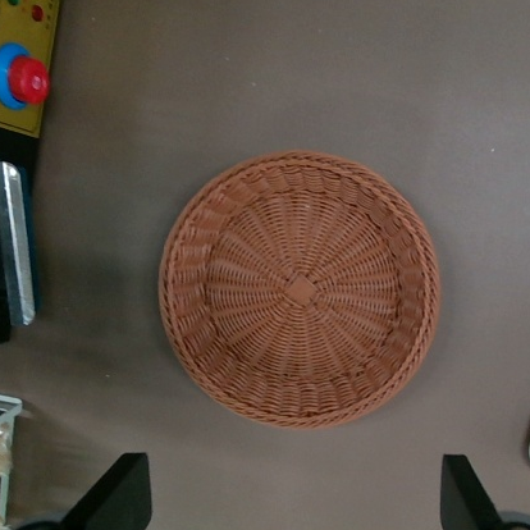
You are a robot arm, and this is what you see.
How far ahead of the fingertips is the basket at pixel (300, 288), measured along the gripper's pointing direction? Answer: About 402 mm.
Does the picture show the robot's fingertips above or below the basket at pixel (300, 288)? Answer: Below.
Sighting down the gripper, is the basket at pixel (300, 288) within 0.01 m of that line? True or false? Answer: False.
